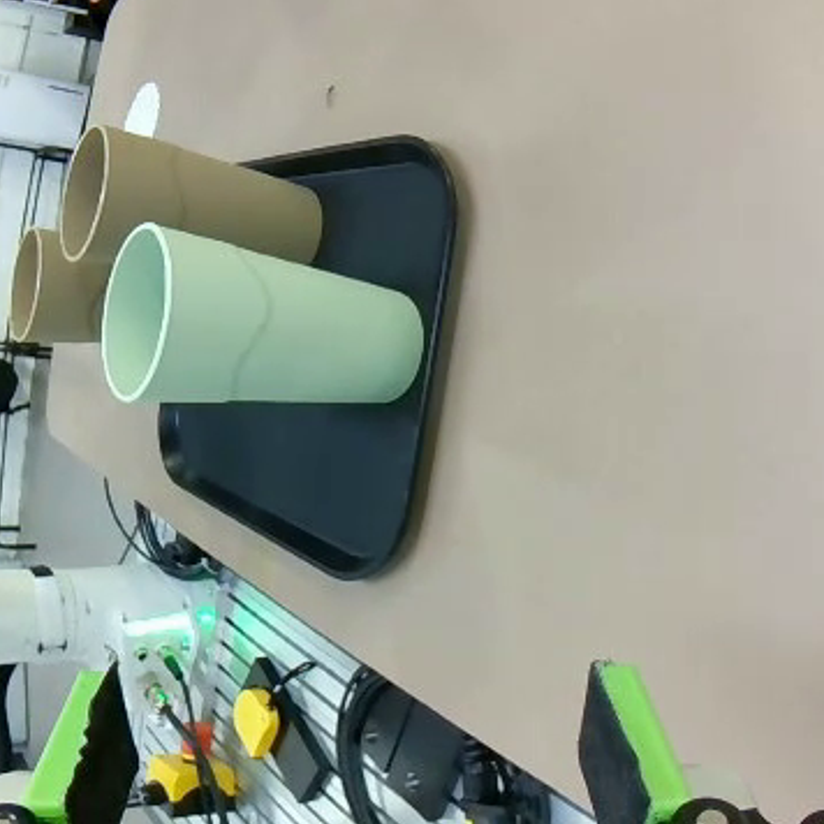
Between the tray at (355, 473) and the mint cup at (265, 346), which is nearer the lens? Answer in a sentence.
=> Looking at the mint cup at (265, 346) and the tray at (355, 473), what sits nearer the lens is the mint cup.
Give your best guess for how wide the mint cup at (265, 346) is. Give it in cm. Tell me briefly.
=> Width-wise, the mint cup at (265, 346) comes in at 7.3 cm.
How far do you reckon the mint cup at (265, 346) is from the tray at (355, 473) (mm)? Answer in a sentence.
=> The actual distance between the mint cup at (265, 346) and the tray at (355, 473) is close to 138 mm.
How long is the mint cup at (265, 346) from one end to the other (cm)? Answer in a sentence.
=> Tip to tip, the mint cup at (265, 346) measures about 17.4 cm.
